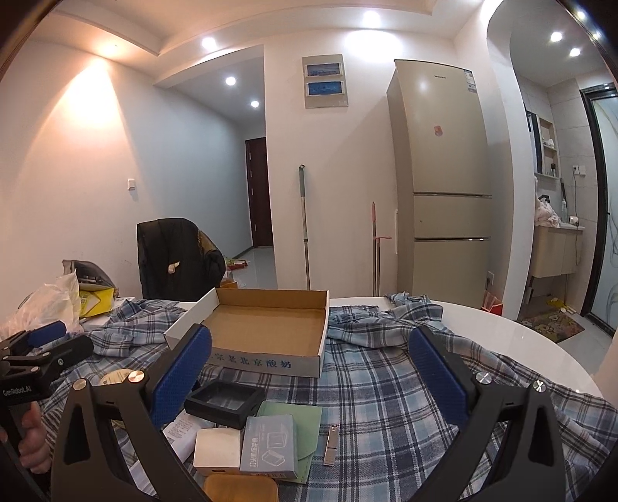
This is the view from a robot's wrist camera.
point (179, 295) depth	1.4 metres
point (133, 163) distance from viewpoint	1.6 metres
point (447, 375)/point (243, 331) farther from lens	point (243, 331)
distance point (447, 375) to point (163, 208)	2.6 metres
